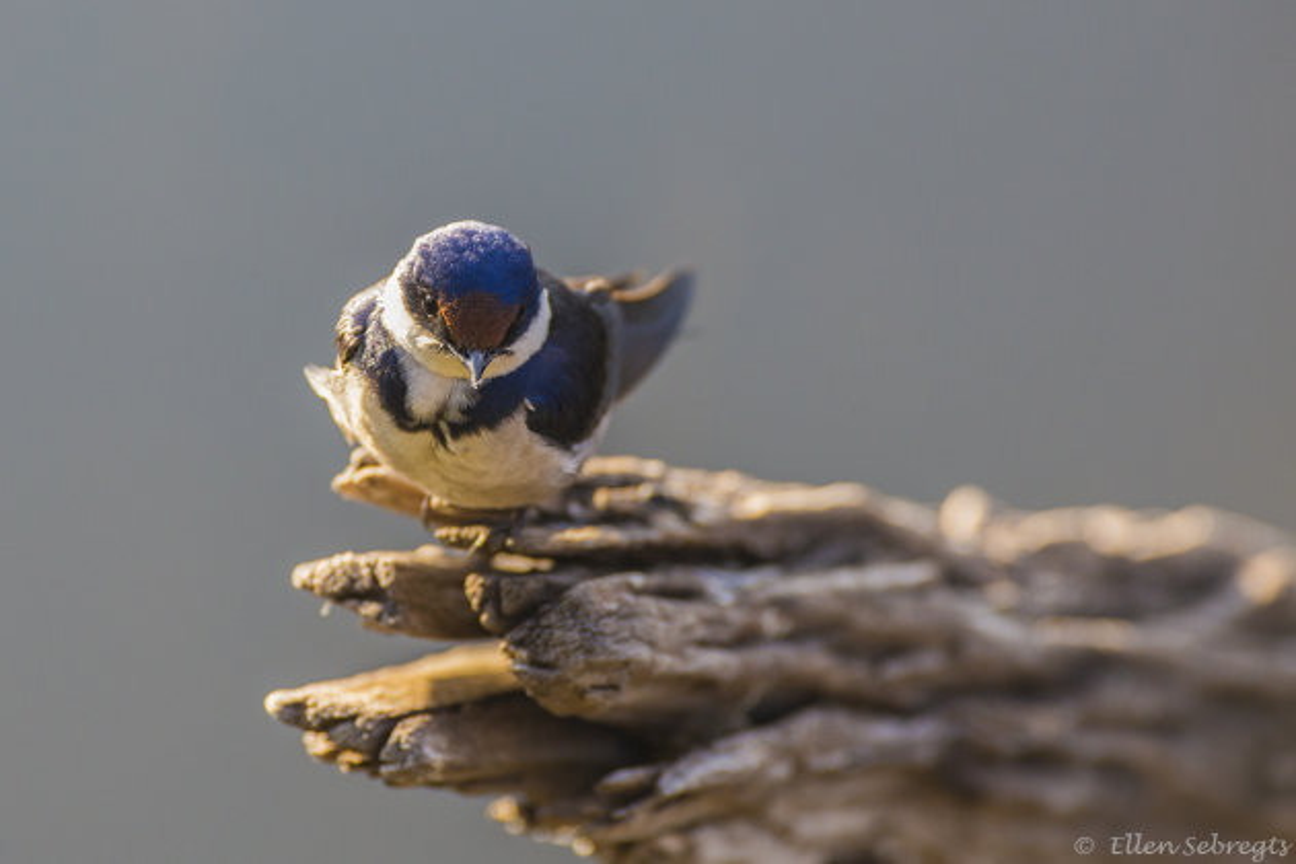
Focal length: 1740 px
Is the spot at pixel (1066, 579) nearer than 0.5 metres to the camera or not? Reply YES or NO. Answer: YES
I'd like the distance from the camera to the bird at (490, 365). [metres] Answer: Roughly 0.236 metres from the viewpoint.
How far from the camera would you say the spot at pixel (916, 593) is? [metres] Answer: Around 0.289 metres.
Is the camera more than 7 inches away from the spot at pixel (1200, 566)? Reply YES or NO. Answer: YES
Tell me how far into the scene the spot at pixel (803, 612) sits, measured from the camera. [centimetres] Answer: Its depth is about 27.2 centimetres.
